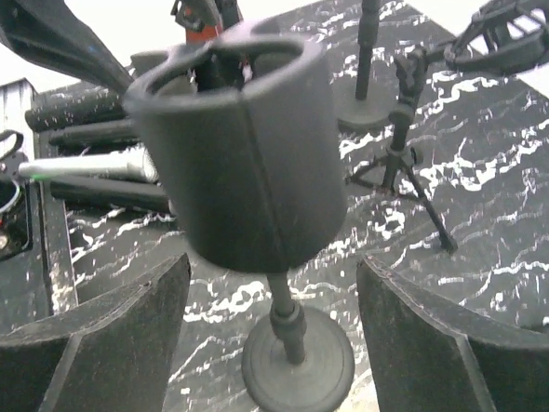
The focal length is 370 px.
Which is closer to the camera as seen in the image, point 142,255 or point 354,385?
point 354,385

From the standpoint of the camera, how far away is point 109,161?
1.630 feet

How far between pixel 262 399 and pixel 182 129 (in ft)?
1.112

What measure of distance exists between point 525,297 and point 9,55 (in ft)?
2.881

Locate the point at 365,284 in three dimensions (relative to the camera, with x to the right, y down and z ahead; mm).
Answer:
(33, 29, 133)

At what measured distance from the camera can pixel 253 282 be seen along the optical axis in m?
0.412

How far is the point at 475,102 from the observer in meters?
0.548

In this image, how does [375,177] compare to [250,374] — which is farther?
[375,177]

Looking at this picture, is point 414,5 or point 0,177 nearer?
point 0,177

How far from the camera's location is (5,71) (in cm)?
67.7

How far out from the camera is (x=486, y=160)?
481mm

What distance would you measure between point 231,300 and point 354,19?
0.599 meters

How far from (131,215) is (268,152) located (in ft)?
1.525

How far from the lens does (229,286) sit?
412mm

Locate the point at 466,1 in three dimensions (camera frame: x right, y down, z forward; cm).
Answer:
(32.2, -34.3, 61.2)

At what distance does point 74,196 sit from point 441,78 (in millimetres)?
582

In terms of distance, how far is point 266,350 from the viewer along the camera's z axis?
365 millimetres

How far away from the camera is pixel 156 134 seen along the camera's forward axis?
0.213 ft

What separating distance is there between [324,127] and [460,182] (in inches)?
17.88

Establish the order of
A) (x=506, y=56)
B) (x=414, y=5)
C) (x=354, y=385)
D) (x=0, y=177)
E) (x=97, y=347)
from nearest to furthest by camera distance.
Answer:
(x=97, y=347) → (x=506, y=56) → (x=354, y=385) → (x=0, y=177) → (x=414, y=5)

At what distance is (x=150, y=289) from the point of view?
4.08 inches

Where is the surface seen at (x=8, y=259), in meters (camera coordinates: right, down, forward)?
(-0.345, 0.070, 0.467)

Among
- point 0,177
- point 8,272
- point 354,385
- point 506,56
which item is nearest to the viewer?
point 506,56
